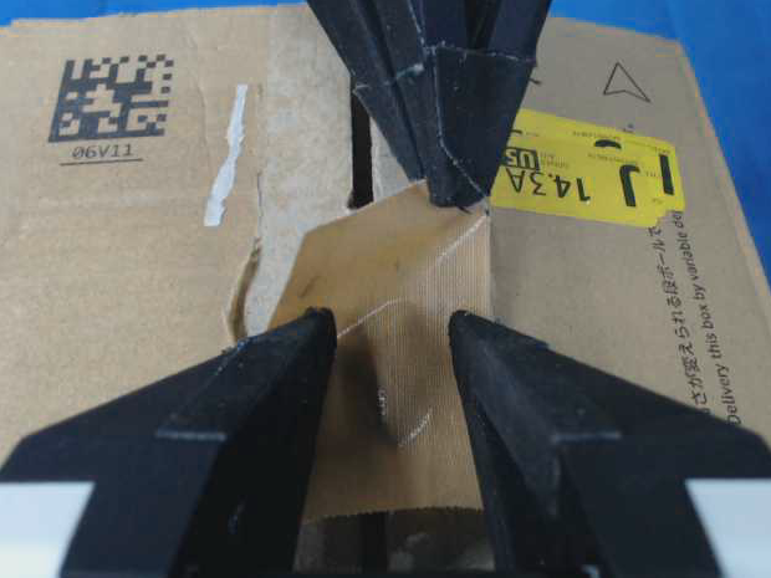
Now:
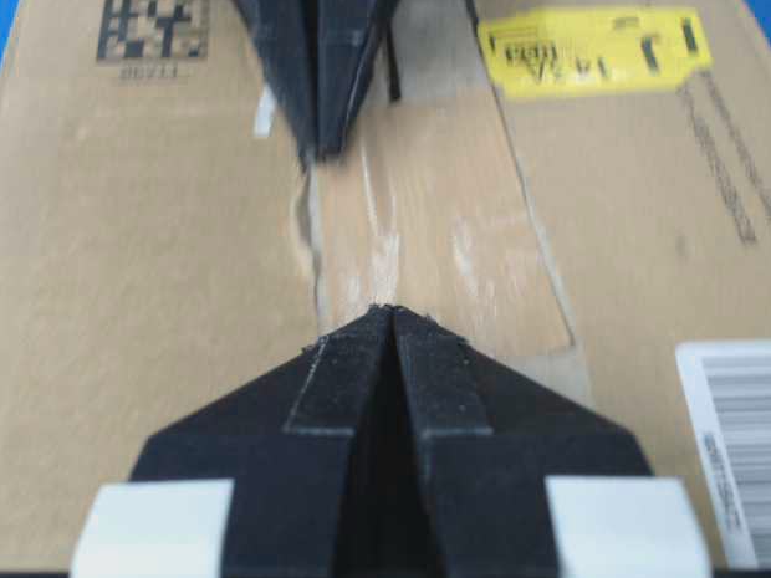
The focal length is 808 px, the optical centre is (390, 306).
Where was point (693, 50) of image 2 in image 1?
[664, 190]
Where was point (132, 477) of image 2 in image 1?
on the gripper
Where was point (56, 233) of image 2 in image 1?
out of view
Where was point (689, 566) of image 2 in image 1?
on the gripper
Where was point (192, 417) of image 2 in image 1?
on the gripper
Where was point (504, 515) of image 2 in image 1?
on the gripper
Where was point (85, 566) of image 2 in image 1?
on the gripper
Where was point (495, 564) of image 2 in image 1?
on the gripper
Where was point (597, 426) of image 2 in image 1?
on the gripper
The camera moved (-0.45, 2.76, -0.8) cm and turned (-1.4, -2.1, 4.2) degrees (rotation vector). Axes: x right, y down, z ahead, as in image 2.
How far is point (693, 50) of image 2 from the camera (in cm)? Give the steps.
Same point in image 1: (664, 190)
Lens distortion: small
Corrected for the turn = (664, 190) rotated by (1.4, 2.1, -4.2) degrees = (688, 147)
Shift in y = 147 - 50 = 97 px
Pixels from centre = 147 - 306 = -159 px
Depth = (focal length × move down - pixels from centre × move ahead) / shift = (808 × 2.76 - (-159) × (-0.8)) / 97 = (2230.08 - 127.2) / 97 = 2102.88 / 97 = 21.7 cm
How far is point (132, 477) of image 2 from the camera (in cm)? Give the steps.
Same point in image 1: it moves with the camera, so can't triangulate
Depth ≈ 8.7 cm
